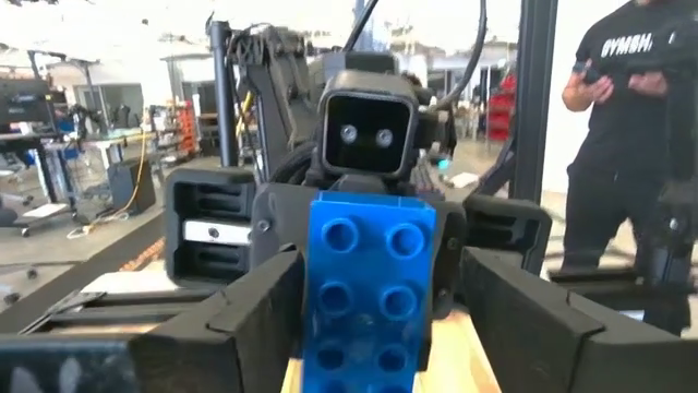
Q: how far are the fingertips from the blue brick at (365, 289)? 19 millimetres
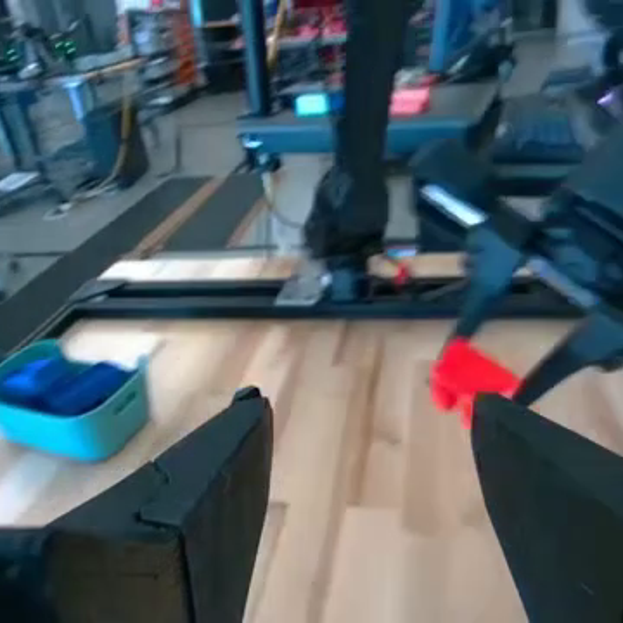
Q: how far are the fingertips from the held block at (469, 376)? 165 millimetres
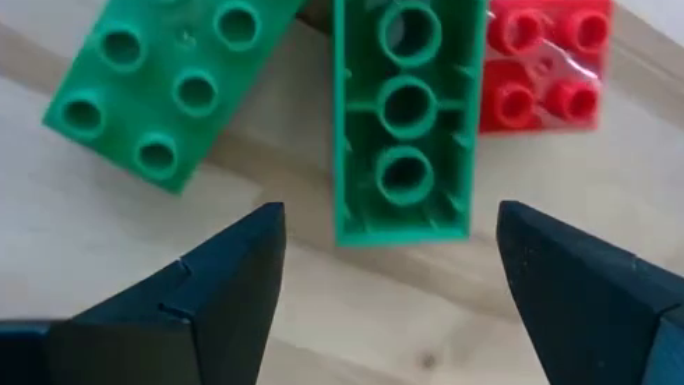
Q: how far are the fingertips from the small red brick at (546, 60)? 50 millimetres
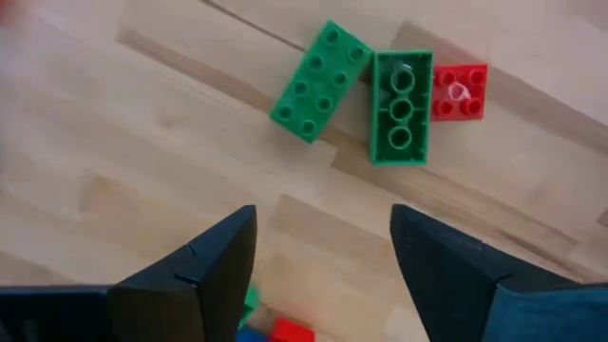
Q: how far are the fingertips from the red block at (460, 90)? 117 millimetres
